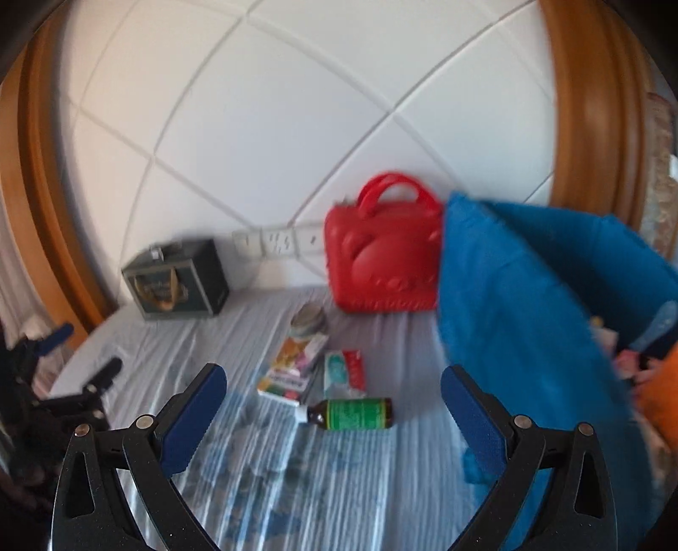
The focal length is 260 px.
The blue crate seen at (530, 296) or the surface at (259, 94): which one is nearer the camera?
blue crate seen at (530, 296)
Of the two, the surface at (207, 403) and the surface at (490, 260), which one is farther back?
surface at (490, 260)
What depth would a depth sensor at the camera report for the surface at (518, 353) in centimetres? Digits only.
16.1
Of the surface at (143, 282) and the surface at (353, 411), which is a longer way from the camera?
surface at (143, 282)
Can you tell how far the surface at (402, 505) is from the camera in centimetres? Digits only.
25.7
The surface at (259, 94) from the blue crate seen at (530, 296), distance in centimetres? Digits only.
59.2
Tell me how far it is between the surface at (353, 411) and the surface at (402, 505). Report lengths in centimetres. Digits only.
16.3
